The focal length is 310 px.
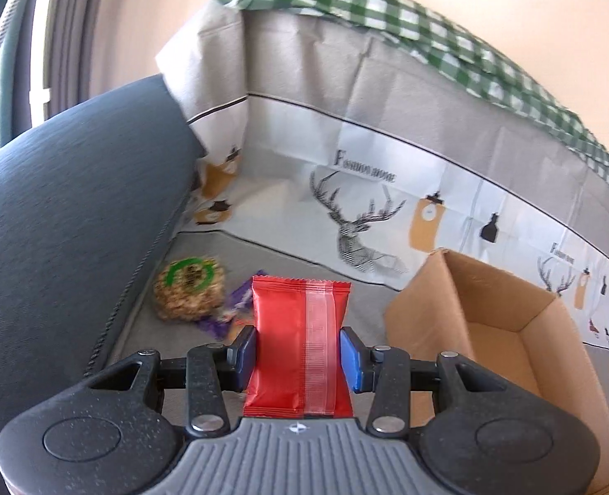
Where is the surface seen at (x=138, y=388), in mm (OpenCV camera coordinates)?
(-44, 37, 66)

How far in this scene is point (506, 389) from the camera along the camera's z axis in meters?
0.065

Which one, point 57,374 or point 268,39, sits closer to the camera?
point 57,374

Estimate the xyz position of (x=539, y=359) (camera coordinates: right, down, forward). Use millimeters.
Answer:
(387, 179, 369)

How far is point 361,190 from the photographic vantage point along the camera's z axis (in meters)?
0.564

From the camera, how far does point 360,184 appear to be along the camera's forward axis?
55.9cm

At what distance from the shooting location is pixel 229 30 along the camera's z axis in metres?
0.385

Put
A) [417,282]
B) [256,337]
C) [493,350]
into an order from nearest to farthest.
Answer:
[256,337] → [417,282] → [493,350]

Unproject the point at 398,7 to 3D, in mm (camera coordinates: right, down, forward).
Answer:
(170, -433, 410)

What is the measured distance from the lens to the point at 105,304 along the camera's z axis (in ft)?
0.727

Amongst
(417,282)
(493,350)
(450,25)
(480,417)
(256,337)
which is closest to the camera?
(480,417)

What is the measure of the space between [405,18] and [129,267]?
56.9cm

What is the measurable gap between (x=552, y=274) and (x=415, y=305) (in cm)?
60.6

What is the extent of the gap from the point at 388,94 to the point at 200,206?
1.243 feet

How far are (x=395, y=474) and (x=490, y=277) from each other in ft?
1.299

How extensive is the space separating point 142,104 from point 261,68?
213 mm

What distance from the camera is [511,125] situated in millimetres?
504

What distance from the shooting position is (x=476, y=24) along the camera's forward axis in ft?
1.603

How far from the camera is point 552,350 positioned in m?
0.351

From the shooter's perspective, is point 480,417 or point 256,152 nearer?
point 480,417

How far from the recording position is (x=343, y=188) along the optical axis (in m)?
0.556

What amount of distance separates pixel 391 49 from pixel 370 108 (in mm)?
123
